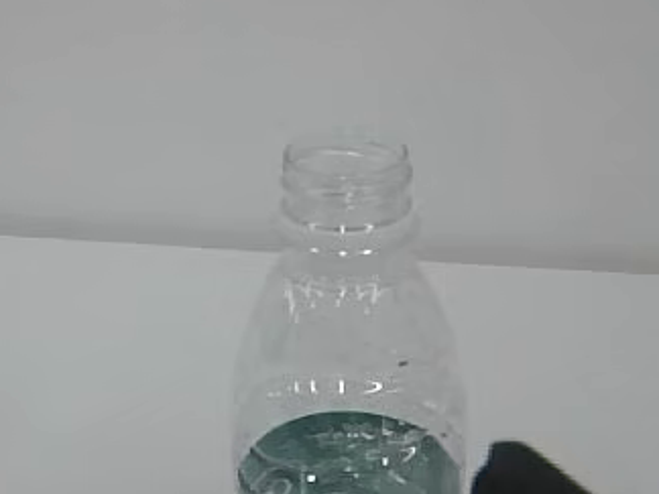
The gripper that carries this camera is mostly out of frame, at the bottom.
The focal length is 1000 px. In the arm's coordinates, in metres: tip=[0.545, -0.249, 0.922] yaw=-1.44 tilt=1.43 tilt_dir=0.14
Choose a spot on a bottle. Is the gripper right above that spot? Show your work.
Bottle: pixel (350, 470)
Where the gripper would land: below the image
Gap right in the image ≈ 0.037 m
Gap up in the image ≈ 0.088 m
Image right, in the arm's axes = (cos(yaw), sin(yaw)) = (cos(-1.44), sin(-1.44)) = (0.130, -0.991)
Image up, in the arm's axes = (-sin(yaw), cos(yaw)) = (0.991, 0.130)
Move = gap right × image right + gap up × image up = 0.037 × (0.130, -0.991) + 0.088 × (0.991, 0.130) = (0.092, -0.025) m
Goal = tip + move = (0.545, -0.249) + (0.092, -0.025) = (0.637, -0.274) m
Distance to move = √(0.092² + (-0.025)²) = 0.095 m
Lined up (within 0.02 m)? 0.095 ≥ 0.02, so no
